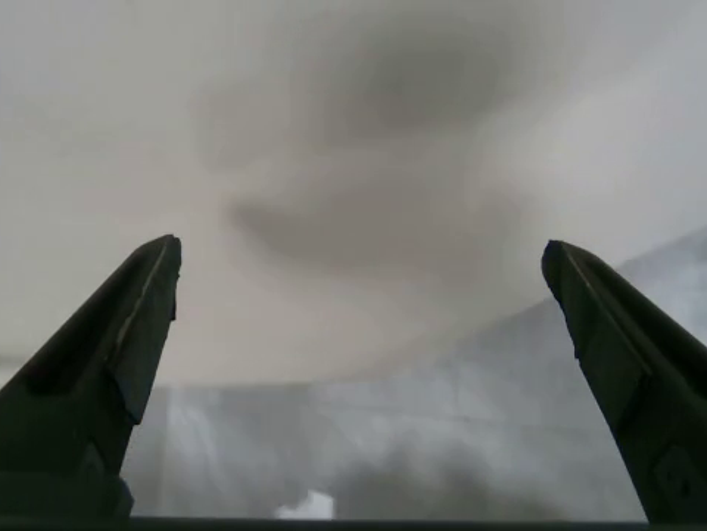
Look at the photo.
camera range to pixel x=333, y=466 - 28.7 in.
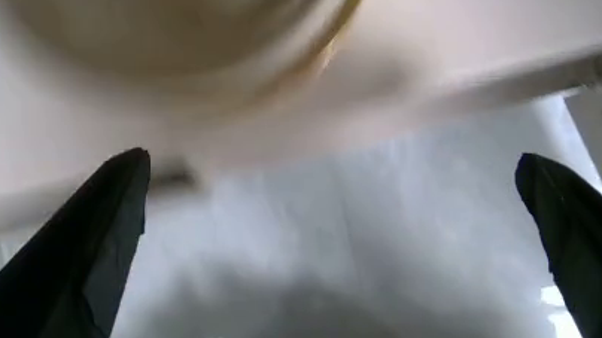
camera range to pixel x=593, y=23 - 7.5 in.
